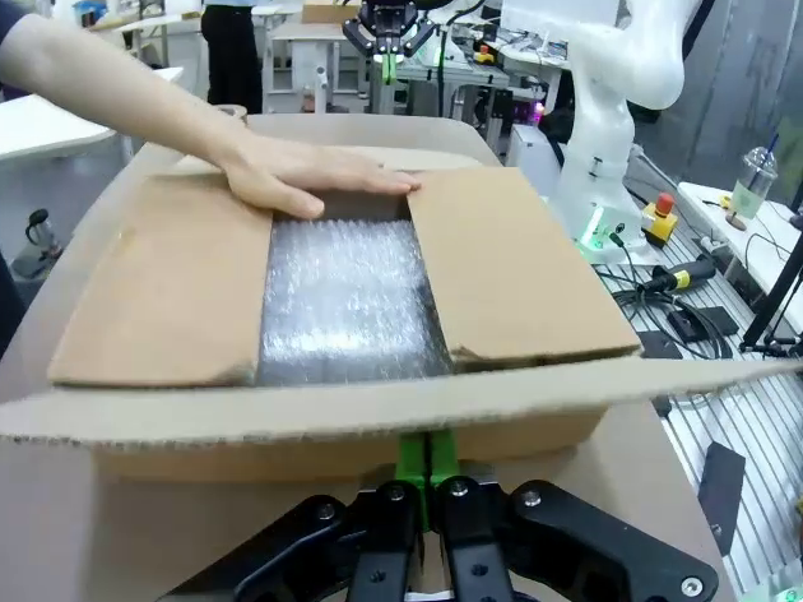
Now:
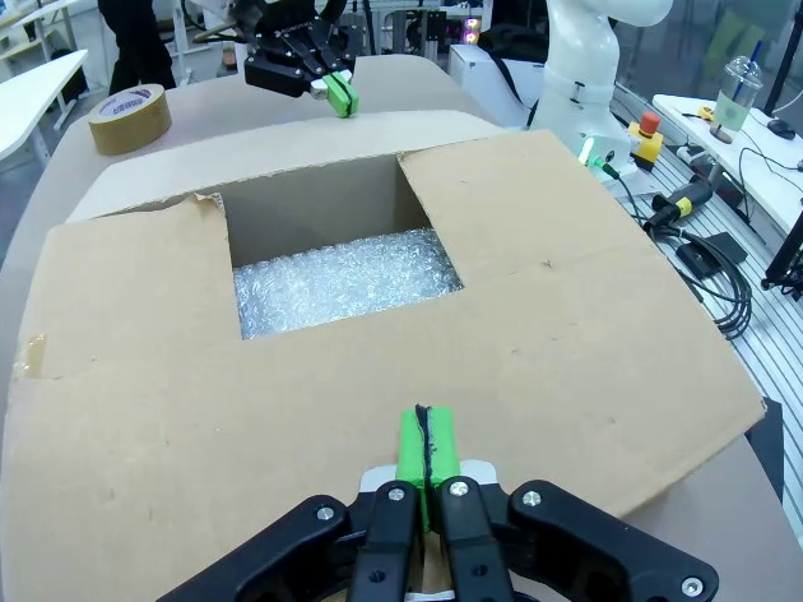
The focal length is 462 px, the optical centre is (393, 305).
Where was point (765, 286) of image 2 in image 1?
[742, 349]
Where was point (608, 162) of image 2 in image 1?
[617, 232]
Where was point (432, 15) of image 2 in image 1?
[500, 94]
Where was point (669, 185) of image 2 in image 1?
[675, 261]
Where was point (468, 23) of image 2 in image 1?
[537, 107]
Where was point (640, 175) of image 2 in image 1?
[648, 249]
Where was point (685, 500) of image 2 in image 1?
[596, 469]
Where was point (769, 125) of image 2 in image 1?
[791, 221]
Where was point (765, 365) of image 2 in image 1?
[736, 423]
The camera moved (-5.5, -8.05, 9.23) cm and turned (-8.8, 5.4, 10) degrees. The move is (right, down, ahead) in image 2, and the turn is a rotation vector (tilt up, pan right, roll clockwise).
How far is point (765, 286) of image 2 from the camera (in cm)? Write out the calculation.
Match in image 1: (742, 349)
Lens distortion: too large to triangulate
Estimated depth ≈ 47.5 cm
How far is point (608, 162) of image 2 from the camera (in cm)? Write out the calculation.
Match in image 1: (617, 232)
Lens distortion: too large to triangulate
Estimated depth ≈ 68.5 cm
